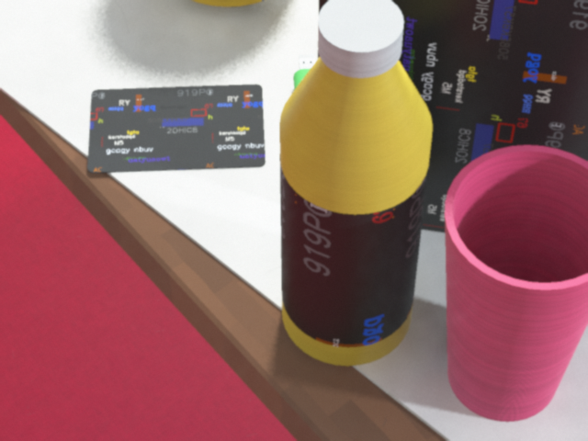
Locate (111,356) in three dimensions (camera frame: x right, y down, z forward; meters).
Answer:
(-0.206, 0.153, 1.660)

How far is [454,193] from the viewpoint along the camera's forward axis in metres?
0.55

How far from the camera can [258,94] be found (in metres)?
0.74

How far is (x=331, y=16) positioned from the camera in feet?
1.69

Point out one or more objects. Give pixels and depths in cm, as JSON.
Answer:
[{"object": "bottle", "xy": [353, 188], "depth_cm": 54.2}]

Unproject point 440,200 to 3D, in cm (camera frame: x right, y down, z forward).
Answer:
(6.6, -0.9, 66.5)

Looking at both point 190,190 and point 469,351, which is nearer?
point 469,351

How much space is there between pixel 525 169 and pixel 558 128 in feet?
0.16

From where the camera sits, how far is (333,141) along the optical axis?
53.3 cm

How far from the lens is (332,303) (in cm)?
60.3

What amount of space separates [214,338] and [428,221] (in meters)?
0.11

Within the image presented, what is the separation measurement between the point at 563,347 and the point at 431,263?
0.369 feet

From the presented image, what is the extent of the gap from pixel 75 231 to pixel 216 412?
1.002 feet

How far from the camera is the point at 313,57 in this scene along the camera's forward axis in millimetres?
738

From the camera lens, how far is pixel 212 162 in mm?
709

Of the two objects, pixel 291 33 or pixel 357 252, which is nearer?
pixel 357 252

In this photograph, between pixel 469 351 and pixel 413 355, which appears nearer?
pixel 469 351

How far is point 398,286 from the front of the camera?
1.982 ft
